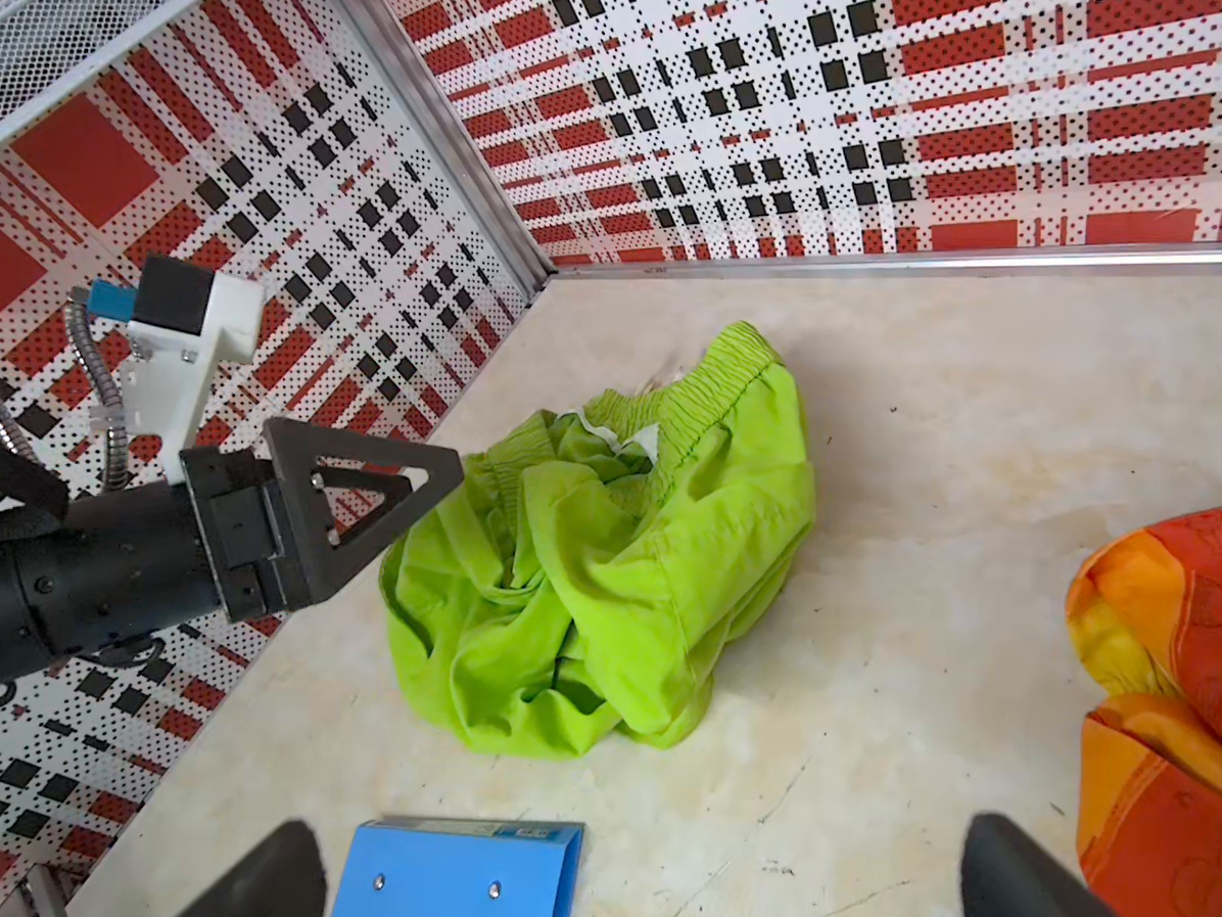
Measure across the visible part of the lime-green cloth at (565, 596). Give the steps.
Physical size ≈ 28.2 cm
Edge pixels: (396, 672), (814, 485)
Apparent size = √((814 - 396)² + (672 - 485)²) = 458 px
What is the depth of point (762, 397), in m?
0.420
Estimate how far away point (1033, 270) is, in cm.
50.9
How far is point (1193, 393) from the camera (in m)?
0.393
